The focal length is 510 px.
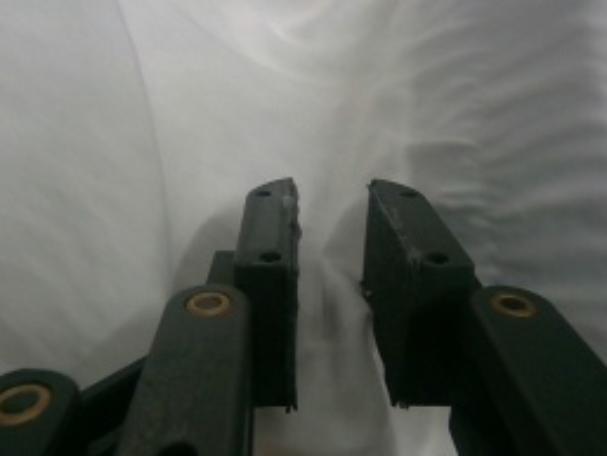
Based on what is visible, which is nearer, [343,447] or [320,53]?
[343,447]

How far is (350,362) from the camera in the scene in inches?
4.61

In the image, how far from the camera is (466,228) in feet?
0.560

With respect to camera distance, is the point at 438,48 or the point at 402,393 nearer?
the point at 402,393

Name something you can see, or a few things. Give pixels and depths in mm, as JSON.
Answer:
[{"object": "white fabric", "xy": [17, 102], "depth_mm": 134}]

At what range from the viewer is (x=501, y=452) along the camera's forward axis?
6.5 centimetres

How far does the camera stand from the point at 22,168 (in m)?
0.111

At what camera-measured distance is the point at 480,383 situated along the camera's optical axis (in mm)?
72

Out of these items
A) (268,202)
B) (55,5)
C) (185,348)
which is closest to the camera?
(185,348)

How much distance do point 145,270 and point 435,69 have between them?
128 mm

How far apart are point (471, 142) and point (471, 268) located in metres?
0.107

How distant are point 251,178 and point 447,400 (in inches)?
3.18

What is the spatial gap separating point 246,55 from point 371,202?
0.278 feet

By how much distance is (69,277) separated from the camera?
104 mm

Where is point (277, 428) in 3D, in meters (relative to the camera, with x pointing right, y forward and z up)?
(-0.005, 0.105, -0.040)

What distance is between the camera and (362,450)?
4.26 inches

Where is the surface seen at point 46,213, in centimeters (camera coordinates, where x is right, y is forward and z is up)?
(-5.5, 10.7, 0.3)

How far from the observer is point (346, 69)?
7.04 inches
